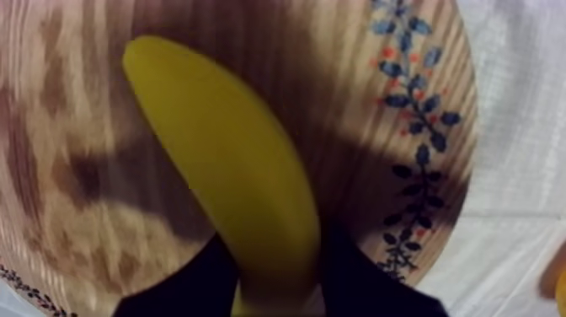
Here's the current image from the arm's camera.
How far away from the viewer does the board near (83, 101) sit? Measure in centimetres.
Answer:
11
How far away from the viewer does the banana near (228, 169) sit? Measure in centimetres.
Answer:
9
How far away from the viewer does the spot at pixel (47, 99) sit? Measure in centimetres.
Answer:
11
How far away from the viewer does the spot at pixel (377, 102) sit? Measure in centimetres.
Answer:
10
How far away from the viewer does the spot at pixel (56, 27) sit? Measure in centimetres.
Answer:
9
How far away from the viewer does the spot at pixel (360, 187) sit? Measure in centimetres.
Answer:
12
